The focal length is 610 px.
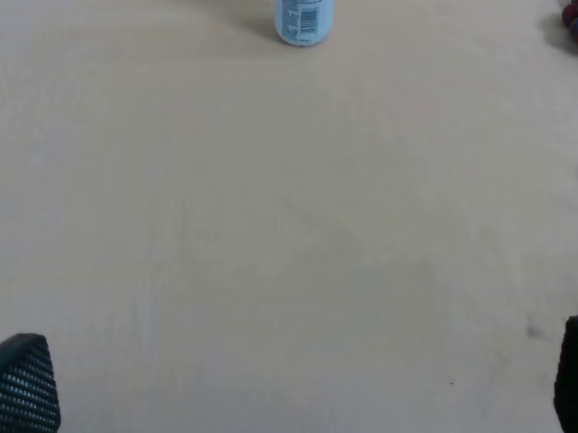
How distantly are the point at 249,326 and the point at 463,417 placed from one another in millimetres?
135

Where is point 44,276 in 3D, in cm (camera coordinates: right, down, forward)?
(-15.6, 3.9, 39.3)

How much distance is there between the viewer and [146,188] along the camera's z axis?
43.4cm

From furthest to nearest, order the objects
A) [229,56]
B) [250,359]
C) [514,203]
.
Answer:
[229,56], [514,203], [250,359]

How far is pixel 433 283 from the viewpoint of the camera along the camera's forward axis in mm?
397

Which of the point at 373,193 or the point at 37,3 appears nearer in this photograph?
the point at 373,193

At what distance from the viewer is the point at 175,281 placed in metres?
0.39

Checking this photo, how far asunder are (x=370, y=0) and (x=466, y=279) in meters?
0.28

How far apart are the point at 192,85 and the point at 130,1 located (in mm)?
116

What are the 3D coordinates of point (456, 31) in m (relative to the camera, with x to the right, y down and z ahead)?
(0.144, -0.159, 0.533)

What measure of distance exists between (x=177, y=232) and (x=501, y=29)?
0.33m

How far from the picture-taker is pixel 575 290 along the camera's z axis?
0.40m

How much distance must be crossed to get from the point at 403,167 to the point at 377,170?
0.02m

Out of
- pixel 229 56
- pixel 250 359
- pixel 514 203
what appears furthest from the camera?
pixel 229 56

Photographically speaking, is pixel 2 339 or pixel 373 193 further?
pixel 373 193

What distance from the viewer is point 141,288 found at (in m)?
0.39

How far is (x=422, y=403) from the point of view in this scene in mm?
354

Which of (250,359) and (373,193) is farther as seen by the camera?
(373,193)

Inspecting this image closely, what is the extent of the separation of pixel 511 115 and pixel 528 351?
19.6cm

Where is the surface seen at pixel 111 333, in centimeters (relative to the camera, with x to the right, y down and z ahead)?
(-10.8, 7.1, 37.3)

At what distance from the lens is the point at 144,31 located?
0.52 m

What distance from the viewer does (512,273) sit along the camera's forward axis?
404 millimetres

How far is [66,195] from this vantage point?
1.407ft
